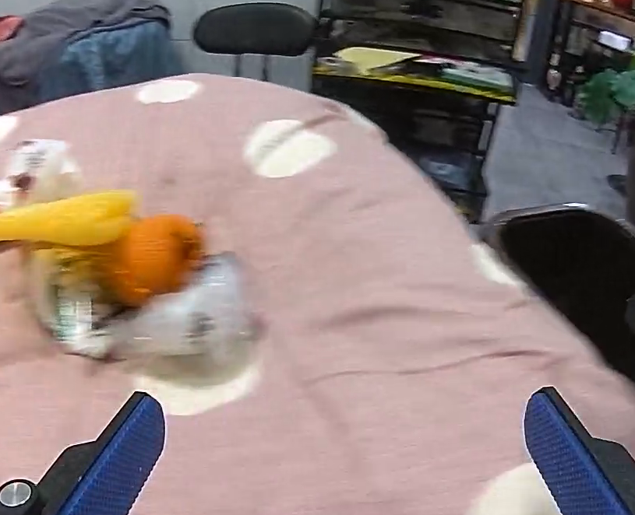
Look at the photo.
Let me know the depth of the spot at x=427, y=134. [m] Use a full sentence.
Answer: The distance from the camera to the spot at x=427, y=134 is 0.853 m.
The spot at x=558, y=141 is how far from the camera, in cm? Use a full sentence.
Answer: The distance from the camera to the spot at x=558, y=141 is 276.1 cm.
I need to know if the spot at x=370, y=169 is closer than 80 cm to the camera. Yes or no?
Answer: Yes
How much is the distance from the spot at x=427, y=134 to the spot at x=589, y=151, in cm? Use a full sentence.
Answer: A straight line from the spot at x=427, y=134 to the spot at x=589, y=151 would be 245.6 cm long.
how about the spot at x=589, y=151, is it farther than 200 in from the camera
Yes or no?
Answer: No
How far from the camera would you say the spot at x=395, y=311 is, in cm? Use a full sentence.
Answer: The estimated depth of the spot at x=395, y=311 from the camera is 22.3 cm.
